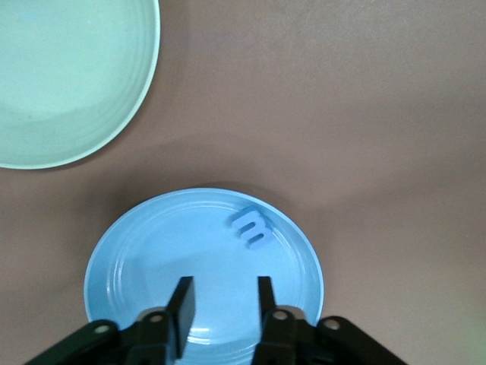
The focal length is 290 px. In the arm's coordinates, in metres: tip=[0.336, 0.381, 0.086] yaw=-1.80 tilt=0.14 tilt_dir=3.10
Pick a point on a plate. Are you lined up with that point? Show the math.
Plate: at (191, 232)
Where the gripper would land: (227, 231)
Error right in the image ~ -0.030 m
Error up in the image ~ -0.001 m
Image right, in the arm's axes = (cos(yaw), sin(yaw)) = (cos(-1.80), sin(-1.80)) = (-0.227, -0.974)
Image up, in the arm's axes = (-sin(yaw), cos(yaw)) = (0.974, -0.227)
Move = error right * image right + error up * image up = -0.030 * (-0.227, -0.974) + (-0.001) * (0.974, -0.227) = (0.006, 0.029) m
Target = tip + move = (0.336, 0.381) + (0.006, 0.029) = (0.342, 0.410) m
Length of the move = sqrt(0.006**2 + 0.029**2) = 0.030 m
Lined up (within 0.02 m)? 0.030 >= 0.02, so no
